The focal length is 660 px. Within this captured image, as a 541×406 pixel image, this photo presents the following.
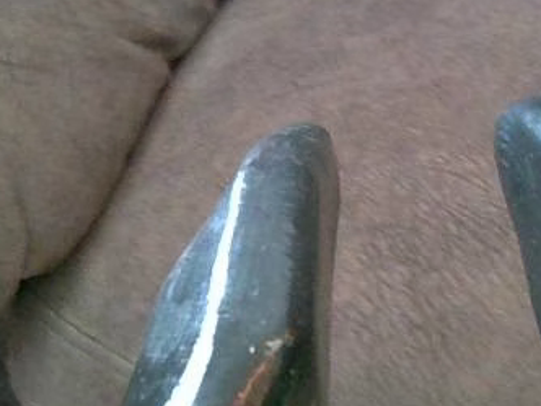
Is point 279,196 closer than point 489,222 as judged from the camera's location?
Yes

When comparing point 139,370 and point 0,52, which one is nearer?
point 139,370

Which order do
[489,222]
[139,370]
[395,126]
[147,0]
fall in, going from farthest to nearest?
[147,0], [395,126], [489,222], [139,370]

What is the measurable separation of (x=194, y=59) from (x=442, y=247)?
0.15 meters

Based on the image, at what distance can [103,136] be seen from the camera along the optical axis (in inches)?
10.12

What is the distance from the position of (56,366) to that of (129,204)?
0.219 ft

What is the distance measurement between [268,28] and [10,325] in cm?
17.0

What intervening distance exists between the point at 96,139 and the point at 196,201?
0.04m

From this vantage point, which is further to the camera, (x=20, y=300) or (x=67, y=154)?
(x=20, y=300)

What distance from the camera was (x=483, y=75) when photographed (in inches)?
9.83

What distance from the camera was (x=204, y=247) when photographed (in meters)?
0.07

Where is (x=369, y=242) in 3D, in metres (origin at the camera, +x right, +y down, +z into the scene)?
(0.035, 0.014, 0.231)

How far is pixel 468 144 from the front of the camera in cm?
23.6

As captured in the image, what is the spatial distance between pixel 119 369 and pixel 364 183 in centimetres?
11.4

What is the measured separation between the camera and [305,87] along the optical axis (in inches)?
10.77

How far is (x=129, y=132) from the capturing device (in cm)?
27.3

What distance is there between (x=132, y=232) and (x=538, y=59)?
174mm

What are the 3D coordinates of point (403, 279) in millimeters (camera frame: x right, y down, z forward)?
(46, 26, 223)

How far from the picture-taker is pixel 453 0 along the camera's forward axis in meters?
0.28

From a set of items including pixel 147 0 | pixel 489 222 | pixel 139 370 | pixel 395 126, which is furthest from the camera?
pixel 147 0

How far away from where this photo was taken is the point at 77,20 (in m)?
0.25

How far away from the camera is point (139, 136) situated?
0.29 m

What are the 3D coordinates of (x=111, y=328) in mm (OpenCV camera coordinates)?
(-59, 46, 255)
